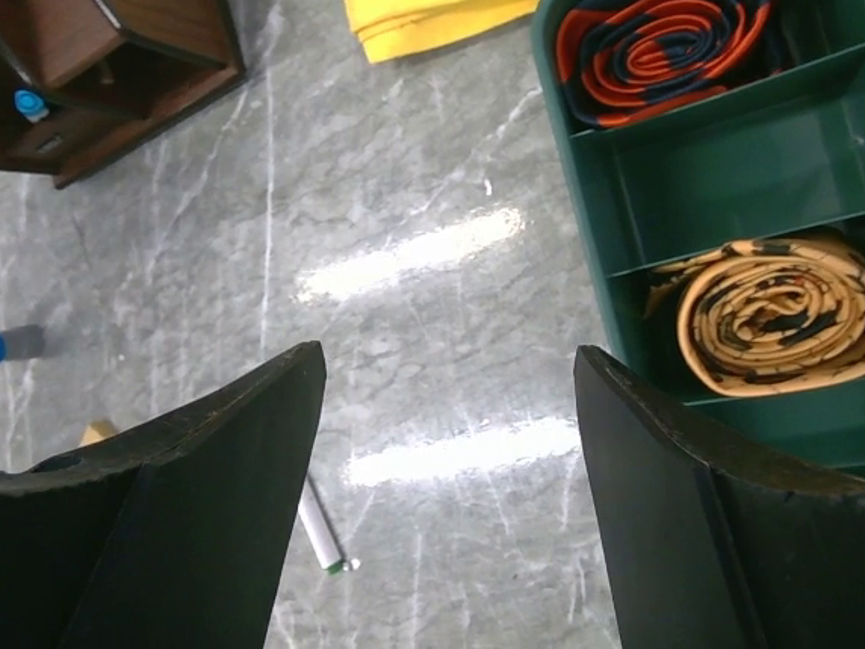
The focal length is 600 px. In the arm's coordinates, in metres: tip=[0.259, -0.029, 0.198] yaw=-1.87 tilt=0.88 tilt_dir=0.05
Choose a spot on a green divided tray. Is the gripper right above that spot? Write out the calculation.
Green divided tray: pixel (829, 141)
Spot straight below the gripper: (596, 295)
Gap right in the image ≈ 0.108 m
Gap up in the image ≈ 0.076 m
Image right, in the arm's axes = (cos(yaw), sin(yaw)) = (cos(-1.87), sin(-1.87)) = (-0.295, -0.956)
Image up, in the arm's axes = (-sin(yaw), cos(yaw)) = (0.956, -0.295)
Move = gap right × image right + gap up × image up = 0.108 × (-0.295, -0.956) + 0.076 × (0.956, -0.295) = (0.041, -0.126) m
Target = tip + move = (0.259, -0.029) + (0.041, -0.126) = (0.300, -0.155) m
Length of the move = √(0.041² + (-0.126)²) = 0.133 m
Lined up (within 0.02 m)? 0.133 ≥ 0.02, so no
